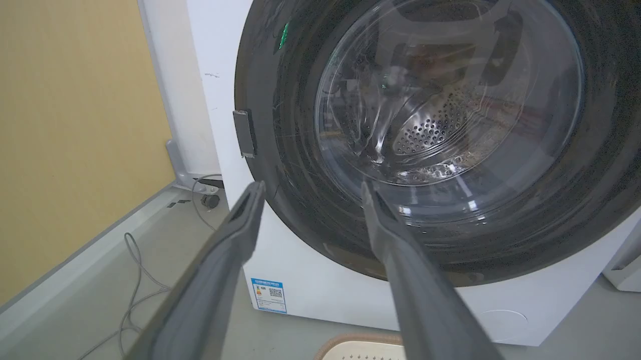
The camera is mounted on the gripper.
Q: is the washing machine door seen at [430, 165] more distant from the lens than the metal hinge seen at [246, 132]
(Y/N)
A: Y.
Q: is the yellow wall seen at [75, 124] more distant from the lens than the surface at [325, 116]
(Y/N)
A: Y.
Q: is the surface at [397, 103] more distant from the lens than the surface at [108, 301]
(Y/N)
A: N.
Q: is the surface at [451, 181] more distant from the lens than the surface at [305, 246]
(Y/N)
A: N.
